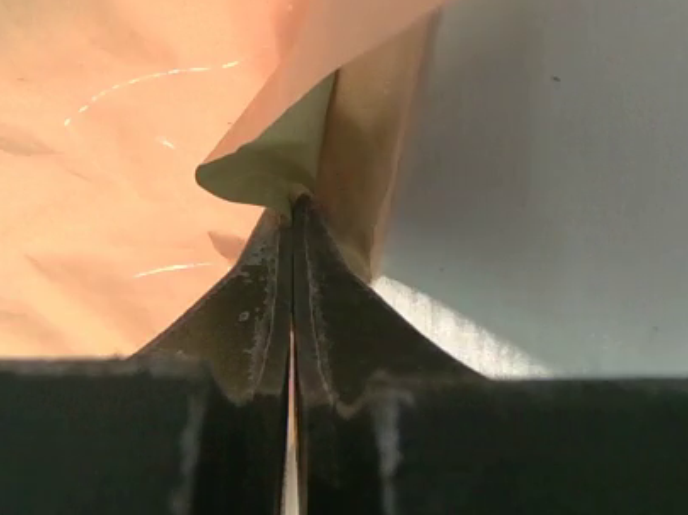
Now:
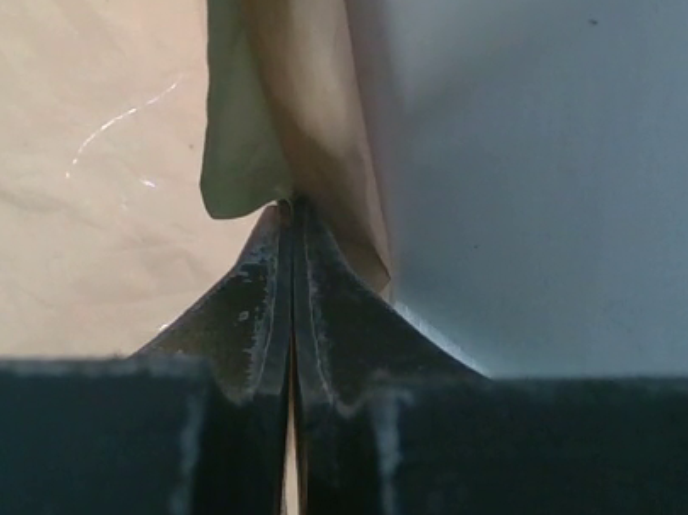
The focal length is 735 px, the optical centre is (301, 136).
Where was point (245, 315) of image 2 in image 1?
on the gripper
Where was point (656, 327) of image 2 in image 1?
[604, 340]
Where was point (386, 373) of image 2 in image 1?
on the gripper
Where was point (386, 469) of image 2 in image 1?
on the gripper
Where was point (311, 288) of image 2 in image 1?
on the gripper
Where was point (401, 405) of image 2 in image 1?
on the gripper
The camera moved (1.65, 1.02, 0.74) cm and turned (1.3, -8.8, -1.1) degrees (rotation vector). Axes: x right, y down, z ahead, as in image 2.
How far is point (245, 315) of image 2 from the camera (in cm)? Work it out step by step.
Match in image 1: it moves with the camera, so can't triangulate
Depth ~ 9.0 cm
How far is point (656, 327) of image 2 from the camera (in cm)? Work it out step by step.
Match in image 1: (604, 340)
Lens distortion: small
Corrected for the turn = (604, 340) rotated by (-1.3, 8.8, 1.1) degrees = (744, 383)
Shift in x = 744 - 656 = 88 px
Pixels from centre = 744 - 301 = 443 px
Depth = (focal length * move right - pixels from centre * move ahead) / shift = (735 * 1.65 - 443 * 0.74) / 88 = (1212.75 - 327.82) / 88 = 884.93 / 88 = 10.1 cm
